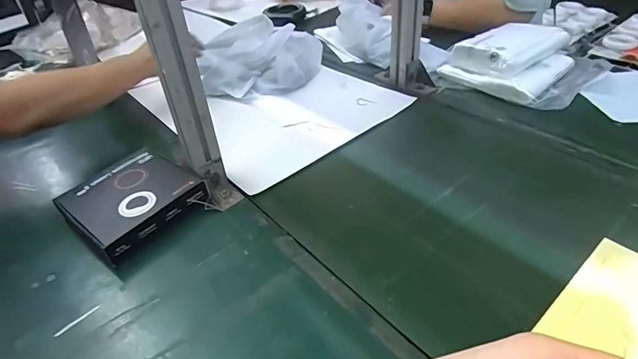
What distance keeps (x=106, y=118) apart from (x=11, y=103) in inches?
5.62

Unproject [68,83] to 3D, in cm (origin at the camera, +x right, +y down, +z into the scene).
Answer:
(-38.5, -14.8, 61.6)

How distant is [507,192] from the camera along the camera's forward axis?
555mm

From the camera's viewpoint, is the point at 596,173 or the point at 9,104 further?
the point at 9,104

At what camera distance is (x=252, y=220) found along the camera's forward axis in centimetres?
55.2

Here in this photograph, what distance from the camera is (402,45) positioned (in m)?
0.77

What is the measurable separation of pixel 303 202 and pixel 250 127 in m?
0.23

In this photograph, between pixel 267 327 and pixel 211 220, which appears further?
pixel 211 220

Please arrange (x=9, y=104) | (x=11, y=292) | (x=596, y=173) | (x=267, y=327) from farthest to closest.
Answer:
(x=9, y=104), (x=596, y=173), (x=11, y=292), (x=267, y=327)

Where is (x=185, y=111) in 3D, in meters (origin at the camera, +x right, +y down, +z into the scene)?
(-0.176, -0.090, 0.532)

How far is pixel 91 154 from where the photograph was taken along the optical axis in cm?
77.4

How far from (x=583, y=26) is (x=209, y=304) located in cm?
241.8

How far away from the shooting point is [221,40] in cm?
105.7

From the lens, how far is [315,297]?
0.45 metres

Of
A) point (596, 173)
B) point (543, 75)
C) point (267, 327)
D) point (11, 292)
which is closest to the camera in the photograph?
point (267, 327)

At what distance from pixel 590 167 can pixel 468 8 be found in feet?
1.84

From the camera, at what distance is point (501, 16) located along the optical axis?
3.150 feet

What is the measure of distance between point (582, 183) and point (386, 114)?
0.33 meters

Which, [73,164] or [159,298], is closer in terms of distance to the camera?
[159,298]

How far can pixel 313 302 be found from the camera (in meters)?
0.45

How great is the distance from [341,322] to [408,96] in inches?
19.58

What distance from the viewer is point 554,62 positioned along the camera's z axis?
30.43 inches

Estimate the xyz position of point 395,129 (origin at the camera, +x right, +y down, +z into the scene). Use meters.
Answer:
(0.134, -0.087, 0.712)
